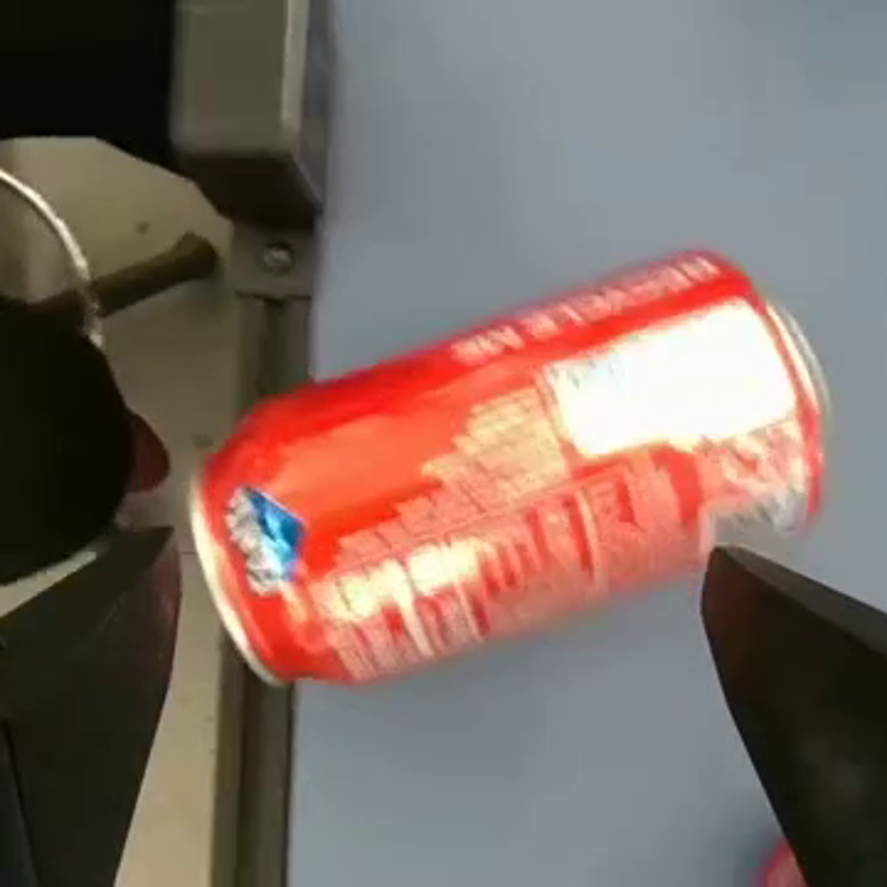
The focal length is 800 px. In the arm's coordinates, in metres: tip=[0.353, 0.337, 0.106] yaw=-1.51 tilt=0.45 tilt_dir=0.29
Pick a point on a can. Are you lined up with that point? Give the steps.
Can: at (474, 489)
Where the gripper would land: (455, 565)
Offset right in the image ≈ 0.004 m
Offset up in the image ≈ 0.014 m
Image right, in the arm's axes = (cos(yaw), sin(yaw)) = (cos(-1.51), sin(-1.51)) = (0.061, -0.998)
Image up, in the arm's axes = (-sin(yaw), cos(yaw)) = (0.998, 0.061)
Move = offset right × image right + offset up × image up = 0.004 × (0.061, -0.998) + 0.014 × (0.998, 0.061) = (0.014, -0.003) m
New position = tip + move = (0.353, 0.337) + (0.014, -0.003) = (0.367, 0.334) m
Distance to move = √(0.014² + (-0.003)²) = 0.014 m
Lined up (within 0.02 m)? 0.014 < 0.02, so yes
